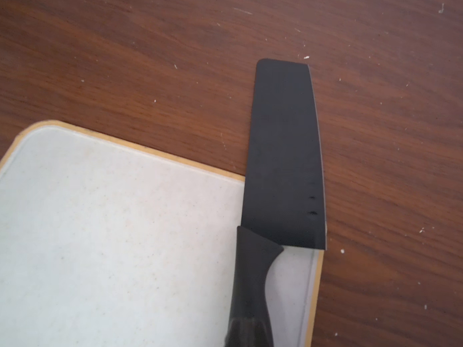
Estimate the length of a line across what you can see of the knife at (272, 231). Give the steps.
Actual span: about 7.2 cm
Opposite edges: (237, 227), (325, 239)
Span in pixels = sqrt((325 - 237)^2 + (239 - 227)^2) = 89 px
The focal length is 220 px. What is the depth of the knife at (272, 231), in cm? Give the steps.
Distance = focal length * actual span / span in pixels = 220 * 7.2 / 89 = 17.8 cm
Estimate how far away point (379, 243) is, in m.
0.188
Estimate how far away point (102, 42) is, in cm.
24.4
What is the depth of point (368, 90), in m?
0.242
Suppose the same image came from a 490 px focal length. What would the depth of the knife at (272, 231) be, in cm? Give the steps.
Distance = focal length * actual span / span in pixels = 490 * 7.2 / 89 = 39.6 cm
